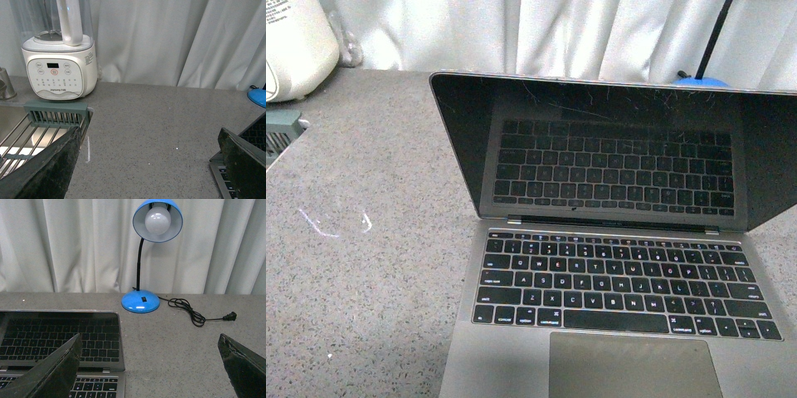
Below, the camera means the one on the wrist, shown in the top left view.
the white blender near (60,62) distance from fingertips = 422 millimetres
